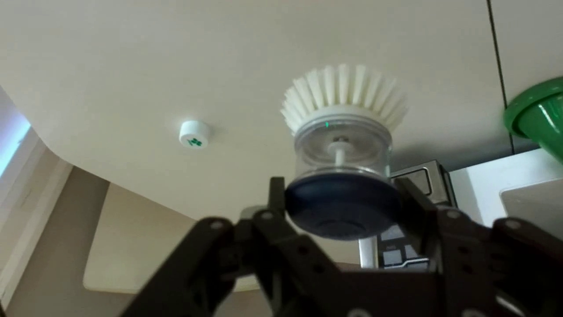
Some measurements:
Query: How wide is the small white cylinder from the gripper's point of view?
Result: approximately 31 mm
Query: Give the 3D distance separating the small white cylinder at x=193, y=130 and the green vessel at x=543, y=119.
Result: approximately 302 mm
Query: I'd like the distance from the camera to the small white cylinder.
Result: approximately 318 mm
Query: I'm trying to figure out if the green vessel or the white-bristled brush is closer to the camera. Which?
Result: the white-bristled brush
